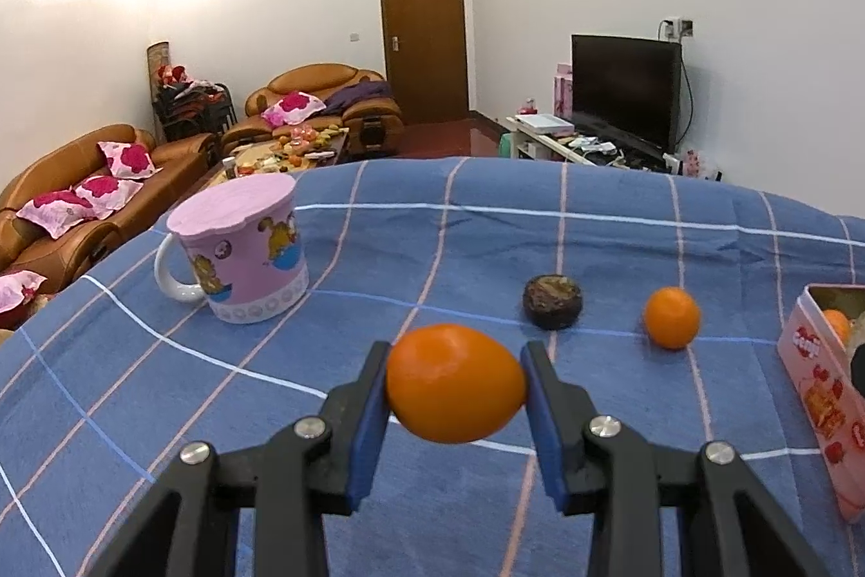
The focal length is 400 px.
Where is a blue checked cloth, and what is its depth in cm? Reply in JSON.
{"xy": [532, 225], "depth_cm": 28.7}
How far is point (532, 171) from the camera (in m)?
0.309
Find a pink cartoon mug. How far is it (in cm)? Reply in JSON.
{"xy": [239, 247], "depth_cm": 22.6}
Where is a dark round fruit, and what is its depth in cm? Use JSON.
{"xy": [552, 302], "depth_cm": 23.5}
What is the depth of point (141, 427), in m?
0.160
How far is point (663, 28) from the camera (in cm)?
129.5
